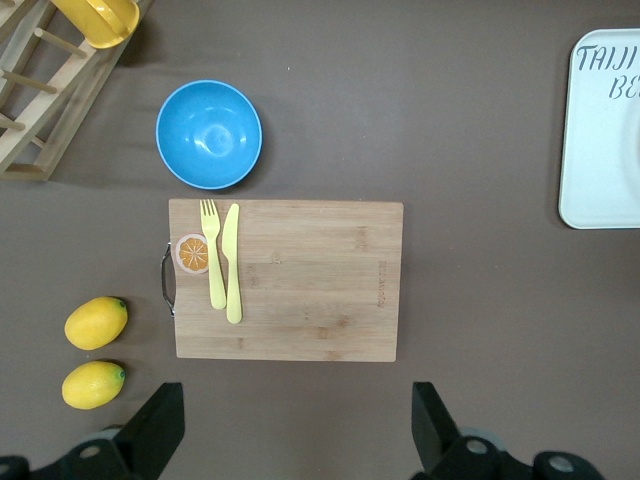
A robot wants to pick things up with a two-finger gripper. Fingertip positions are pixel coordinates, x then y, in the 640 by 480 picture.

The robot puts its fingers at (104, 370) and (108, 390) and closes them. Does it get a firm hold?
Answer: No

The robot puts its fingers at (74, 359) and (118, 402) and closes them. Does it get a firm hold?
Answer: Yes

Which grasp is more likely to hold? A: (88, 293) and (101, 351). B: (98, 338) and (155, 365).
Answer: A

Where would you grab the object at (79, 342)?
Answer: [[82, 297], [117, 345]]

